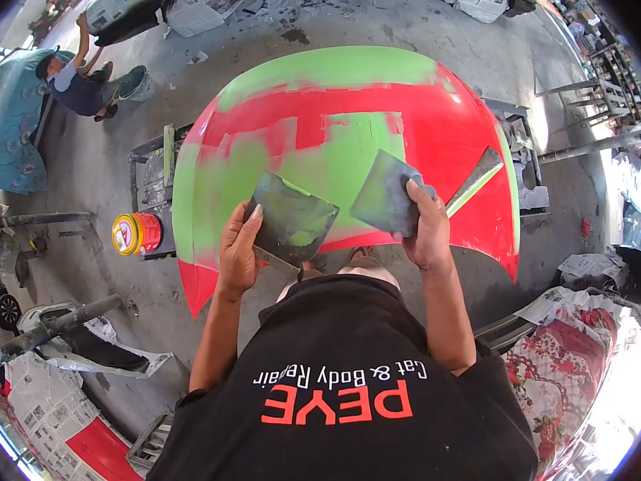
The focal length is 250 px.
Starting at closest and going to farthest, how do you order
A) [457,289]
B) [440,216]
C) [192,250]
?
[440,216], [457,289], [192,250]

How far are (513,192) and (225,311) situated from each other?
99.7cm

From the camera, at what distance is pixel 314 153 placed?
0.65 metres

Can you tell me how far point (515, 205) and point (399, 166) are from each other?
75.4cm

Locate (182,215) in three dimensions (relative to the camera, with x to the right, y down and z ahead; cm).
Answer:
(-46.3, -8.7, 73.6)

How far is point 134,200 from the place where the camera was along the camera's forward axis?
0.84 meters

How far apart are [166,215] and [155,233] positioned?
0.09 m

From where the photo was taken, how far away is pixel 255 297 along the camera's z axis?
148.8 cm

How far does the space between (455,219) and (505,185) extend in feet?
1.59

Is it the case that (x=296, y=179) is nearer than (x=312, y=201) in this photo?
No

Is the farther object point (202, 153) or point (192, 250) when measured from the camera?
point (192, 250)

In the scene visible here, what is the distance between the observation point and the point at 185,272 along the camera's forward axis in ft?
2.59

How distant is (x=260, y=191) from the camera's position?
0.33 m

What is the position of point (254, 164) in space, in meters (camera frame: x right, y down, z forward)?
(-0.186, -0.218, 0.662)

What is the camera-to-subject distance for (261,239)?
0.35 m

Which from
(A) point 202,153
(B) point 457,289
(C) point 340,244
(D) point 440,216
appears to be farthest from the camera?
(A) point 202,153

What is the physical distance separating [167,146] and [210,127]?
0.26 metres

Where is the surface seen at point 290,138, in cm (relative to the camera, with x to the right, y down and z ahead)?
(-8.1, -28.2, 64.2)

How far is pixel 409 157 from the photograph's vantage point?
63.0 centimetres

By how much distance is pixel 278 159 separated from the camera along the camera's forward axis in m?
0.66

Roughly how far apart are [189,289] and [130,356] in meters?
1.25

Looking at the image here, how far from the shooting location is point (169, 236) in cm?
83.5

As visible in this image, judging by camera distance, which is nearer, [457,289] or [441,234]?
[441,234]
